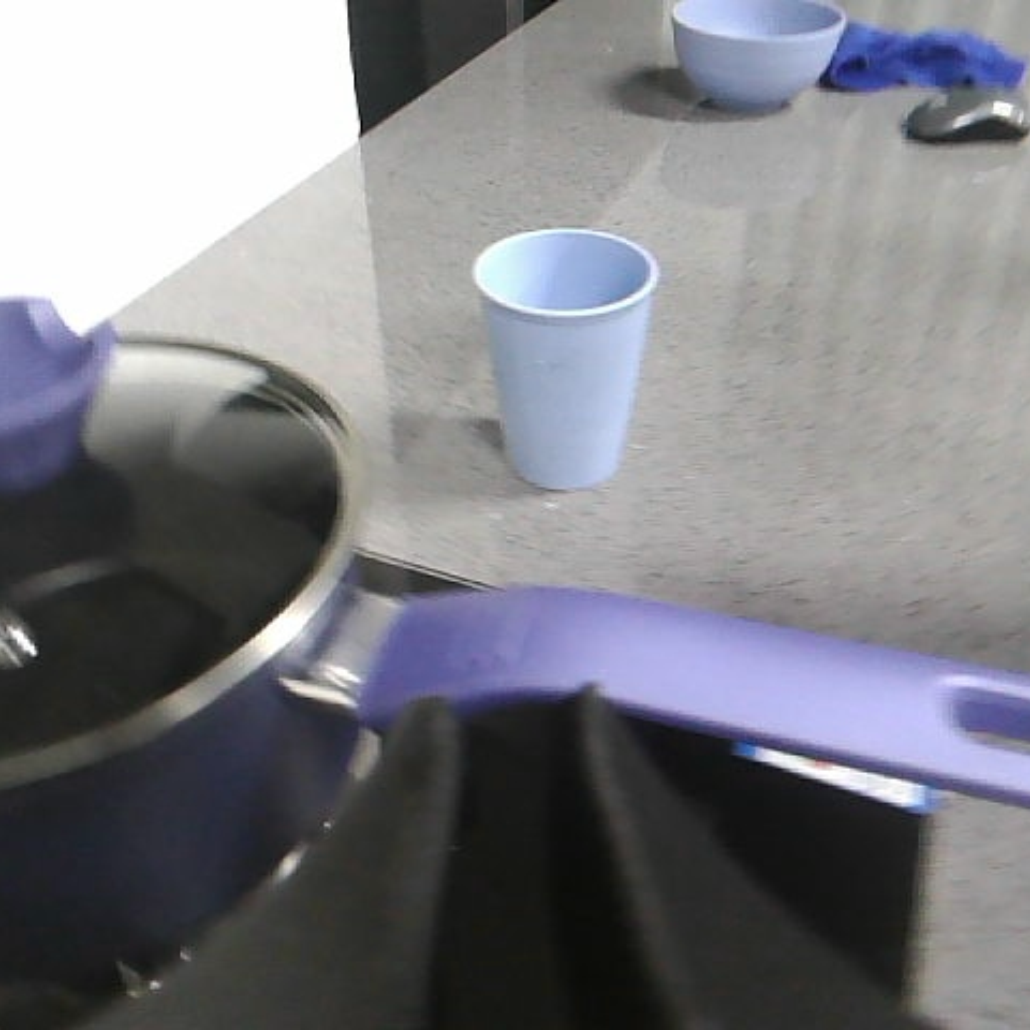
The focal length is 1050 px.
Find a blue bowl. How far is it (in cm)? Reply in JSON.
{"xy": [752, 54], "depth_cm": 88.1}
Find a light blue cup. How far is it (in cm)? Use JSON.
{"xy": [565, 290], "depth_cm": 52.8}
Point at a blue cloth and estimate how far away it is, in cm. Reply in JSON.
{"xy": [876, 59], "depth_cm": 98.6}
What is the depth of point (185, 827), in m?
0.24
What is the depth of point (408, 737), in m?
0.10
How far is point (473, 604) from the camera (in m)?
0.19
